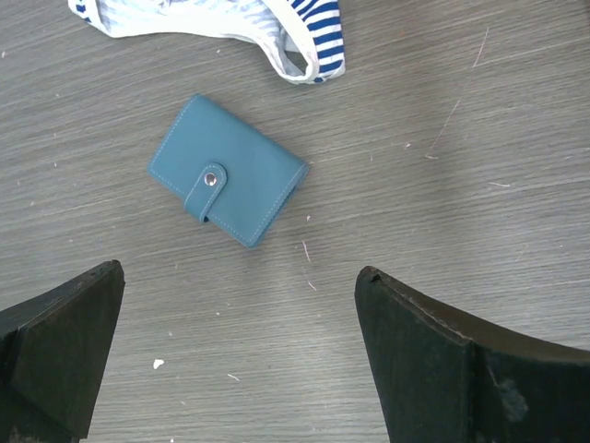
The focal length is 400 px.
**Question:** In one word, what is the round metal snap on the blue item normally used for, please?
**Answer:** Fastening

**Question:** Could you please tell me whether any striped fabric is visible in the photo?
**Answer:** Yes, there is some blue-and-white striped fabric at the top.

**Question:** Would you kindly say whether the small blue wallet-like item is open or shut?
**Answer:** Shut

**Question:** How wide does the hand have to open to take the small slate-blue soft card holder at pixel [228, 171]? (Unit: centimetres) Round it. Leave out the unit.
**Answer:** 10

